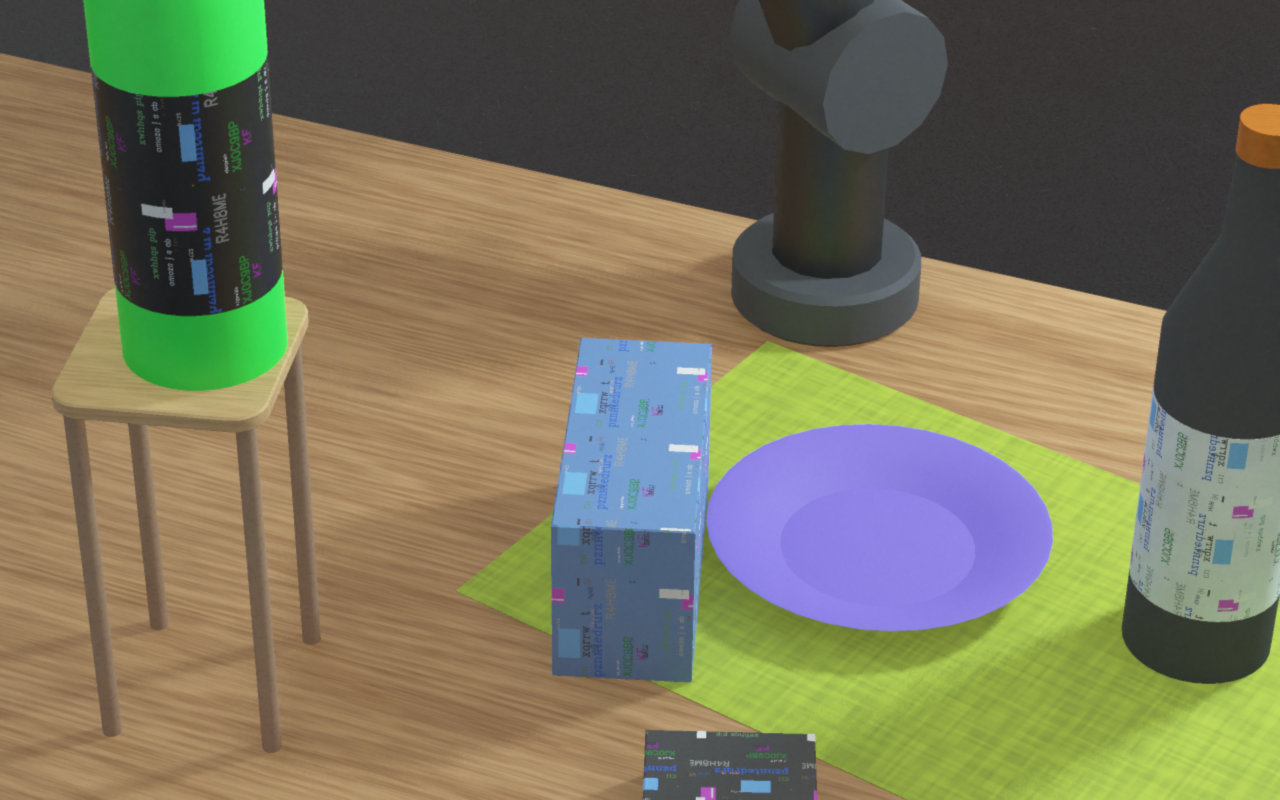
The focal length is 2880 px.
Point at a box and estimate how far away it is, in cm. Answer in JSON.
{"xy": [631, 511], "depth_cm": 140.6}
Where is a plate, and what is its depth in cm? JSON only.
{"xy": [879, 527], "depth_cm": 154.9}
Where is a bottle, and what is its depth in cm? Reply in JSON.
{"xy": [1216, 445], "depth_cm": 137.0}
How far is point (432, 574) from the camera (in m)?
1.52
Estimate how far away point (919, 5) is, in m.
3.81
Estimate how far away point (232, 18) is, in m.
1.21
